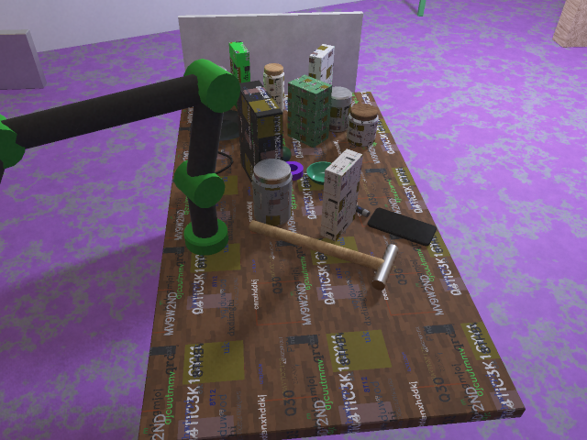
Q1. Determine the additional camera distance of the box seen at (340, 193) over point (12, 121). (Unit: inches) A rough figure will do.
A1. 8 inches.

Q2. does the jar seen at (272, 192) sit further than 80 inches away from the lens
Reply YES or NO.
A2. NO.

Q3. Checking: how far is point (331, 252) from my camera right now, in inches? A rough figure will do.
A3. 40 inches.

